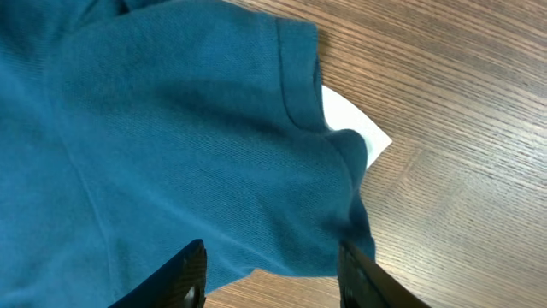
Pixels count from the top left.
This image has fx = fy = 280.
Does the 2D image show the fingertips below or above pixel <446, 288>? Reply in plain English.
The fingertips appear above pixel <446, 288> in the 2D image.
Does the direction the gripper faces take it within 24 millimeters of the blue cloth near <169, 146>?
no
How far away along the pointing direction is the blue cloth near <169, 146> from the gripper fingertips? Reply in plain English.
Depth-wise, along the approach, the blue cloth near <169, 146> lies in front of the fingers by 69 millimeters.
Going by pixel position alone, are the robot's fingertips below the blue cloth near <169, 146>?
Yes.
